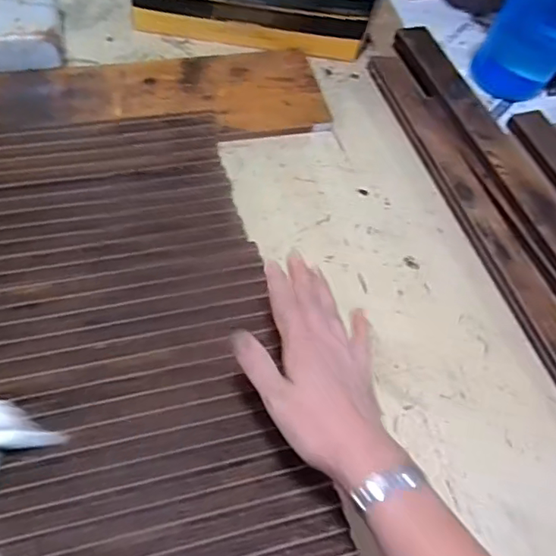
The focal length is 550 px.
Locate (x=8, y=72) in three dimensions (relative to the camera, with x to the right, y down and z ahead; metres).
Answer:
(-0.330, -0.252, 0.642)

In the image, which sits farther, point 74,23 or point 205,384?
point 74,23

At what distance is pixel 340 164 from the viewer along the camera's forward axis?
68.0 centimetres

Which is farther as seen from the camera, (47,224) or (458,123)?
(458,123)

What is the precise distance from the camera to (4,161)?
54.4cm

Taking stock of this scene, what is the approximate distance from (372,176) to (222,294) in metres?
0.267

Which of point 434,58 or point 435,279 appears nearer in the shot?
point 435,279

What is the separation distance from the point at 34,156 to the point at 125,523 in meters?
0.374

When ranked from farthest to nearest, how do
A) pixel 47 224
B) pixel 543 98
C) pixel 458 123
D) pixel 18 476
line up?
pixel 543 98, pixel 458 123, pixel 47 224, pixel 18 476

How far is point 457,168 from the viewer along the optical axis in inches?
27.02

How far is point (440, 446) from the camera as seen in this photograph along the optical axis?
52.3 centimetres

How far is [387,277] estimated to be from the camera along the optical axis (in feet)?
1.999

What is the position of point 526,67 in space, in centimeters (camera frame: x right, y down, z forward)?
(32.8, -28.4, 79.6)

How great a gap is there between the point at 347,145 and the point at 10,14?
0.432 metres

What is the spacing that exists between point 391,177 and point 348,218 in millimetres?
85

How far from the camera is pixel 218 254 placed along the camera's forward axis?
530mm

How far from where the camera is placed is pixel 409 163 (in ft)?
2.260

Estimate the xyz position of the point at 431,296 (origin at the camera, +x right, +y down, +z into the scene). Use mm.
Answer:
(156, 20, 602)

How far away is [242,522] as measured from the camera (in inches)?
16.17

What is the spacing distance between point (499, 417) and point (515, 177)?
0.953 ft

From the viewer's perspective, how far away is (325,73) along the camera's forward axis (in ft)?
2.483

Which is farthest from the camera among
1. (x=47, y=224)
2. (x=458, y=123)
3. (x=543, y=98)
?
(x=543, y=98)

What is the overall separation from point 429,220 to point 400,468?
14.32 inches
